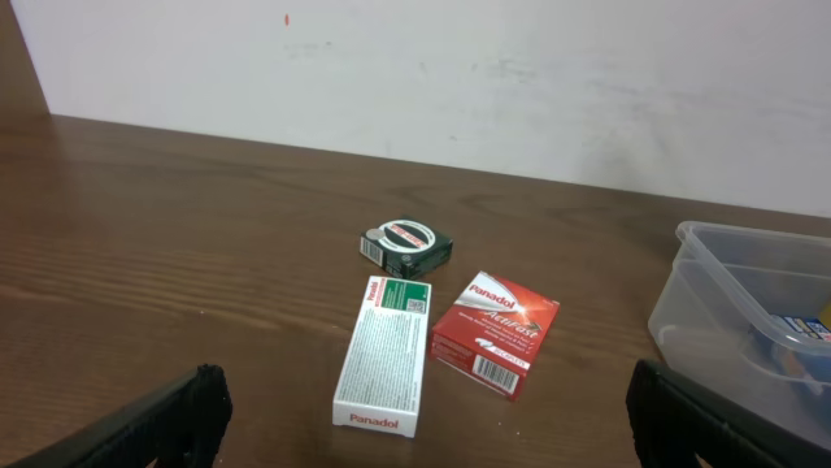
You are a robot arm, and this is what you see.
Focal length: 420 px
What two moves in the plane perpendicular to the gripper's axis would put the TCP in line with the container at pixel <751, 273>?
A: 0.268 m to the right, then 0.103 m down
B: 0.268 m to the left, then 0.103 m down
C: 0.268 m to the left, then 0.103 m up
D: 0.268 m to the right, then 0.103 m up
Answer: A
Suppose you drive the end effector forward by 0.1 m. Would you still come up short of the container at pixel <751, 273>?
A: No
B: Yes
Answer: B
